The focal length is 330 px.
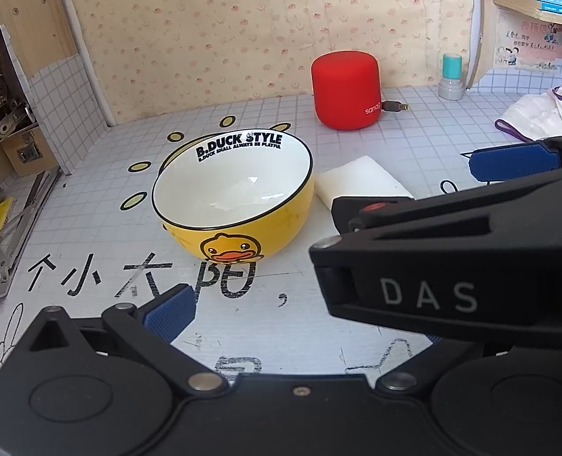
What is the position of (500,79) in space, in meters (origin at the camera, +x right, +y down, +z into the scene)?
(0.330, -0.222, 0.376)

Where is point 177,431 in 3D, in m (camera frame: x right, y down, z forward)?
(-0.018, 0.036, 0.047)

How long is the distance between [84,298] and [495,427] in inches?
11.62

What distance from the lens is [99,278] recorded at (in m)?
0.26

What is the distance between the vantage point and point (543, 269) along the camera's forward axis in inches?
1.39

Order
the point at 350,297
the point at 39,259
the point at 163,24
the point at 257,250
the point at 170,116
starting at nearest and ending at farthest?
the point at 350,297 < the point at 257,250 < the point at 39,259 < the point at 163,24 < the point at 170,116

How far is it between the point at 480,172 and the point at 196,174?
8.22 inches

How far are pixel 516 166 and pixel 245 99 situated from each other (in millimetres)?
418

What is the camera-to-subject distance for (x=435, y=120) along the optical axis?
0.35 metres

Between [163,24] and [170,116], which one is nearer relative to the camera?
[163,24]

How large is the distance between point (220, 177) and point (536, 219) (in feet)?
0.81

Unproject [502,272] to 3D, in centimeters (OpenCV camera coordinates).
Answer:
(3.3, 0.7, 4.1)

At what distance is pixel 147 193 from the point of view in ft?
1.11

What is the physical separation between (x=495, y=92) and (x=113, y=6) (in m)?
0.59

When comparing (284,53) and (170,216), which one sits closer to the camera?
(170,216)

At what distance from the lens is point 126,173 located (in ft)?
1.24

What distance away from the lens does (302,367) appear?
0.19 metres

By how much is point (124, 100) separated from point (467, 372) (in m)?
0.57

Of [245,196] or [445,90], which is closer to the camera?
[245,196]

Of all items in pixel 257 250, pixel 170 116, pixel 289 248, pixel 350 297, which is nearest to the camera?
pixel 350 297

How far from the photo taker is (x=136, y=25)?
1.241ft

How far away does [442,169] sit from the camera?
29.0 centimetres

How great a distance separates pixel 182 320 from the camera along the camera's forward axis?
123 millimetres
